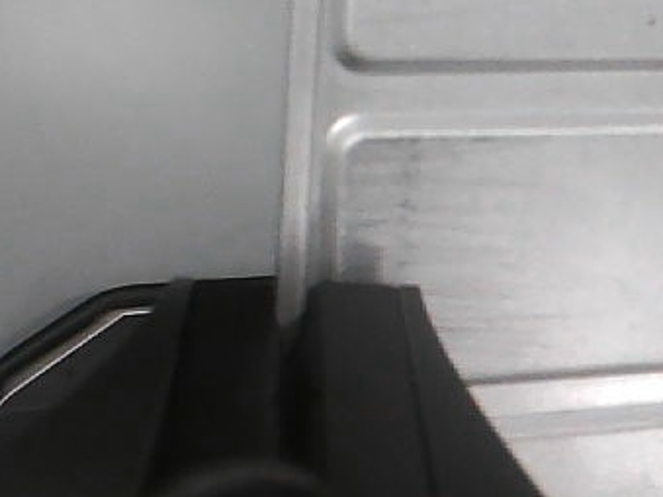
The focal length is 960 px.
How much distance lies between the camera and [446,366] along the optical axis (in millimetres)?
104

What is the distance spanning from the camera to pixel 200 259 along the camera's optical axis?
1.04 meters

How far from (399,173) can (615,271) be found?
39 millimetres

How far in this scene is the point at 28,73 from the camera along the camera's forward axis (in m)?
0.94

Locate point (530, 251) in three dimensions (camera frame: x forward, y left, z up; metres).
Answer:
(0.152, -0.031, 0.000)

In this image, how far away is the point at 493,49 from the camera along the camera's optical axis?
0.14 metres

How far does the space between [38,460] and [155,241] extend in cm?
96.5

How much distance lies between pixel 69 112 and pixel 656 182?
86.5cm

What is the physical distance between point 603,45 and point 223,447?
0.09 metres

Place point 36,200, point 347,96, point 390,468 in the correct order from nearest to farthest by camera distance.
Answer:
point 390,468, point 347,96, point 36,200

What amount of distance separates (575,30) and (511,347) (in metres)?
0.05

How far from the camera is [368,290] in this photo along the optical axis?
0.12 metres

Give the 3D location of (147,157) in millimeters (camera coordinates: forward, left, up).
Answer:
(988, 191, 94)

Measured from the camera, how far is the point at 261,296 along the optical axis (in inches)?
4.45

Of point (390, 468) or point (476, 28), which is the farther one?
point (476, 28)

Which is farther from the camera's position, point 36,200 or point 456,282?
point 36,200

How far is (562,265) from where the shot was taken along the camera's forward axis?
0.15 m

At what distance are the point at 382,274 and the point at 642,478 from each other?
58 millimetres

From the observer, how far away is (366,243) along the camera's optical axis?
5.66 inches

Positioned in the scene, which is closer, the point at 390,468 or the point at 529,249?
the point at 390,468

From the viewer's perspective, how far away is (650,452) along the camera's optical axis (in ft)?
0.54

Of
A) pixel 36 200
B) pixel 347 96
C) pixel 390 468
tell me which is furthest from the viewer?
pixel 36 200

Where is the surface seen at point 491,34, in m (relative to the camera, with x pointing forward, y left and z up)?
(0.142, -0.024, 0.032)
